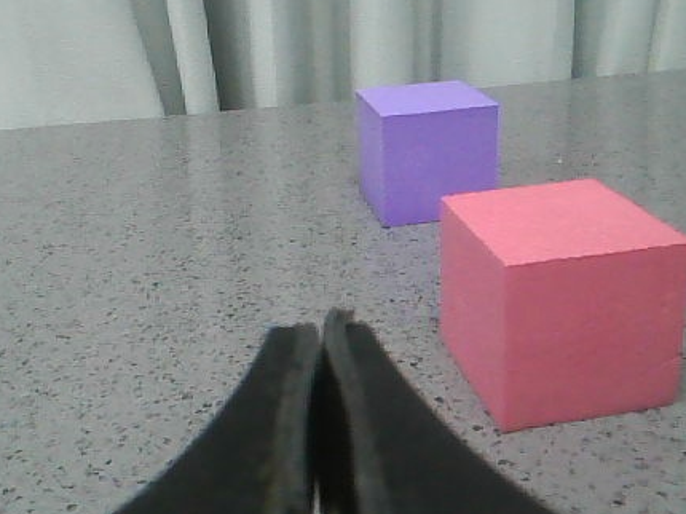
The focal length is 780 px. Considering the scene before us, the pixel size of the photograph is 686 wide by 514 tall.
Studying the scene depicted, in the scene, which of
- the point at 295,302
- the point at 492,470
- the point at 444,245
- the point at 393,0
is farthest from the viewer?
the point at 393,0

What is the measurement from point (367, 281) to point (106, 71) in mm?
353

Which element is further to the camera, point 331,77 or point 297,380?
point 331,77

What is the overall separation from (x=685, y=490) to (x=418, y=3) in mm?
498

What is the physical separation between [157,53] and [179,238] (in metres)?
0.27

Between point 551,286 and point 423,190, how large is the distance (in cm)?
16.9

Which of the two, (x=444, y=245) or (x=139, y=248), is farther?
(x=139, y=248)

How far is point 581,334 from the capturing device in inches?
9.59

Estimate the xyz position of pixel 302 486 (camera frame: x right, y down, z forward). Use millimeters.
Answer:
(-4, 24, 86)

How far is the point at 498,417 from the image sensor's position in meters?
0.25

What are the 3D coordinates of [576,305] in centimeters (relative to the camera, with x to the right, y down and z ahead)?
(7.0, 1.4, 23.9)

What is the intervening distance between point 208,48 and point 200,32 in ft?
0.05

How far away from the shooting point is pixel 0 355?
306mm

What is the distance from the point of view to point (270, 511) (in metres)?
0.07

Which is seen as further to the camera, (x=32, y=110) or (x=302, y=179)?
(x=32, y=110)

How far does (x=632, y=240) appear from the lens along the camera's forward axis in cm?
24.0

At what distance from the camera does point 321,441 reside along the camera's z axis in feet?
0.36

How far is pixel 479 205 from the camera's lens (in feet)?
0.89

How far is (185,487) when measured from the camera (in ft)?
0.24

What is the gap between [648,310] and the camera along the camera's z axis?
0.805 ft

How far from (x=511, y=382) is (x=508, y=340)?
0.048ft

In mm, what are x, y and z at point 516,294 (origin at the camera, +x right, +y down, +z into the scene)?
(51, 11, 233)

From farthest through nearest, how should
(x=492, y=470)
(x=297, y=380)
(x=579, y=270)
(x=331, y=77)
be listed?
(x=331, y=77), (x=579, y=270), (x=297, y=380), (x=492, y=470)
